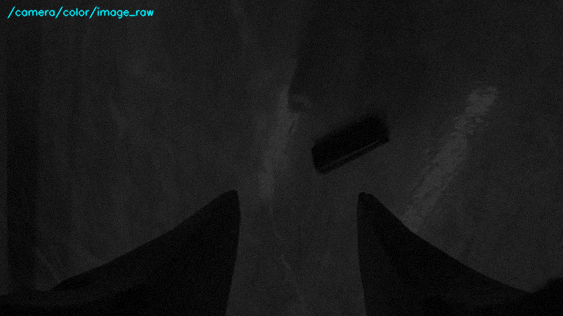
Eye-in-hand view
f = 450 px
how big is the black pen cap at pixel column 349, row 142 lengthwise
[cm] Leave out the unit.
3.3
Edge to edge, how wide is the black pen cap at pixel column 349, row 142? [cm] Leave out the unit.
1.4
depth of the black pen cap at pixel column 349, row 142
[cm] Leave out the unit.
17.7
